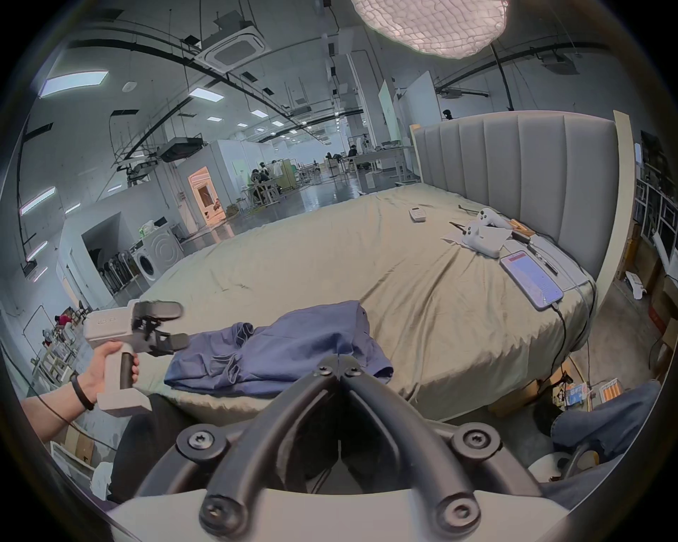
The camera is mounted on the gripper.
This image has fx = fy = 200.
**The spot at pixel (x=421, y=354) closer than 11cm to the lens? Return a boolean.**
False

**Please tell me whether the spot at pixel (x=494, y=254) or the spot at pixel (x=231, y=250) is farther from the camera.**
The spot at pixel (x=231, y=250).

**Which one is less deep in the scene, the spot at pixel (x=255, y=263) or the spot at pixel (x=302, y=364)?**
The spot at pixel (x=302, y=364).

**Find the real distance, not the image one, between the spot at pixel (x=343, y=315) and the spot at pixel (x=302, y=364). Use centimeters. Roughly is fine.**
10cm.

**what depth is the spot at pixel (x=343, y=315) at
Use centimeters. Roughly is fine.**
32cm.

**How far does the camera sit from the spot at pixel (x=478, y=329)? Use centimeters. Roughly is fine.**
25cm.

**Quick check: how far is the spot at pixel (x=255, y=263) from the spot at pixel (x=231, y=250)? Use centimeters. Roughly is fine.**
38cm.

